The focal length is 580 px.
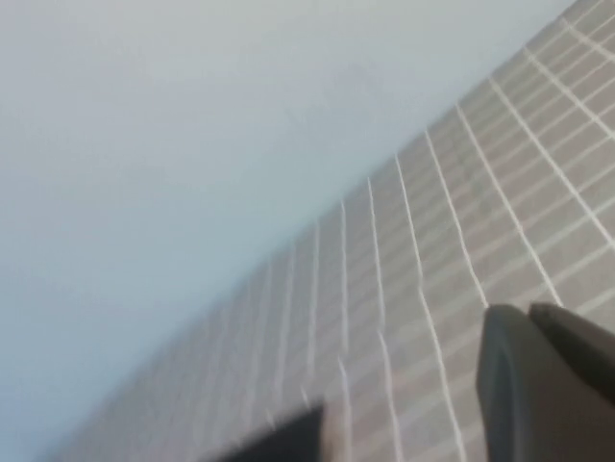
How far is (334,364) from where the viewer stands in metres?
0.578

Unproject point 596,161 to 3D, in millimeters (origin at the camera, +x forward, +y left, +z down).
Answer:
(494, -252, -65)

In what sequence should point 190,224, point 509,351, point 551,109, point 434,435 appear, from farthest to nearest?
point 190,224 > point 551,109 > point 434,435 > point 509,351

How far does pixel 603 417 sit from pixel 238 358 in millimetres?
717

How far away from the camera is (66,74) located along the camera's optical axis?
767 millimetres

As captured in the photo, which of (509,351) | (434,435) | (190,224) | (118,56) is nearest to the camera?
(509,351)

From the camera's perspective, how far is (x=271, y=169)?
84.9 cm

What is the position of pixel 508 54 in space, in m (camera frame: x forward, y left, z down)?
(0.791, -0.284, -0.248)

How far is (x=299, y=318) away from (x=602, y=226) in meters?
0.372

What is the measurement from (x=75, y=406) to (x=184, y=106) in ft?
1.926

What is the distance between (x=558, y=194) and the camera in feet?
1.637

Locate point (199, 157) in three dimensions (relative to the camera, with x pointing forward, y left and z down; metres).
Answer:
(0.834, 0.144, -0.116)

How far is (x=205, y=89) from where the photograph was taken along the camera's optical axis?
2.584 ft

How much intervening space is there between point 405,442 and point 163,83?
565 mm

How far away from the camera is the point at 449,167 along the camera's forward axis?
2.275 feet

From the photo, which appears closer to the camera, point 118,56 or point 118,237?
point 118,56

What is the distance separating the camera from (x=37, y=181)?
836mm

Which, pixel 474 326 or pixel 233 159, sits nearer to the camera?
pixel 474 326

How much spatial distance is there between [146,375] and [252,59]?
56.6 cm

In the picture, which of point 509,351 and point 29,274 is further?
point 29,274

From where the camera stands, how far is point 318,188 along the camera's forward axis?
0.867 metres

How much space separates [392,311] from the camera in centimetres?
56.4

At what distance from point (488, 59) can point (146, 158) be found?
49.4cm
